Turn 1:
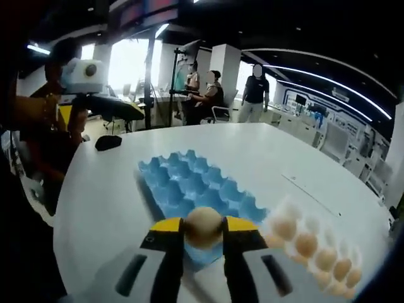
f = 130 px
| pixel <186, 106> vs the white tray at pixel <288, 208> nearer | The white tray at pixel <288, 208>. |
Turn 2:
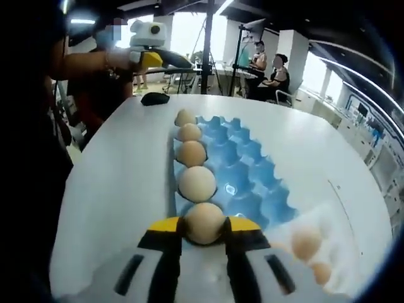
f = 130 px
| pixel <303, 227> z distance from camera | 0.11 m. |
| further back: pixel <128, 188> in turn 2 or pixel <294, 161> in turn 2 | Pixel <294, 161> in turn 2. |
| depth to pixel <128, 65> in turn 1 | 2.84 m. |
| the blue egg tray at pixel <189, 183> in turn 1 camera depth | 0.24 m. |
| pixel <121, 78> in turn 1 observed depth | 2.93 m. |
